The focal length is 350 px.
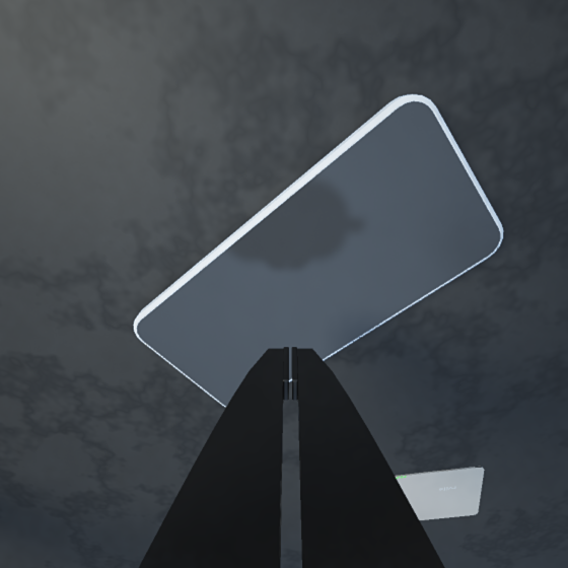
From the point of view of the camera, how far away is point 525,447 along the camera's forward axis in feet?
0.710

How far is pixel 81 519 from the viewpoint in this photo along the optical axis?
0.823ft

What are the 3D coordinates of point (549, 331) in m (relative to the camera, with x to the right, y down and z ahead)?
(0.133, 0.024, 0.175)

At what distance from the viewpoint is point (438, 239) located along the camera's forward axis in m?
0.144

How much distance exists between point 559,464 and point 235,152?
27.2 centimetres

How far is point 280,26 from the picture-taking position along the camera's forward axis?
0.117 metres

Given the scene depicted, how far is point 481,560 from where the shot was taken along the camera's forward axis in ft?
0.917

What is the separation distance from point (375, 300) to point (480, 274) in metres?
0.050

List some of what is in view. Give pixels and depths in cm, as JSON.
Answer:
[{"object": "phone", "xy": [330, 253], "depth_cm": 14.6}, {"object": "card", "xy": [443, 492], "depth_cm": 23.6}]

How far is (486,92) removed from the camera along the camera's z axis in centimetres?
12.6

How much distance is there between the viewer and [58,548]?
0.880 feet

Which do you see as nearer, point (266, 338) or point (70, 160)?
point (70, 160)

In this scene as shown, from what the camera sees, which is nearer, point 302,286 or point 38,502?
point 302,286

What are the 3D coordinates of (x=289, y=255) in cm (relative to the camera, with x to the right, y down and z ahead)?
(0.2, -1.2, 14.6)

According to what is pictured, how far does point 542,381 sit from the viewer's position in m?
0.191

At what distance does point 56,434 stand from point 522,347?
26.8 cm

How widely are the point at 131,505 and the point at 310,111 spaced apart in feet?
0.894
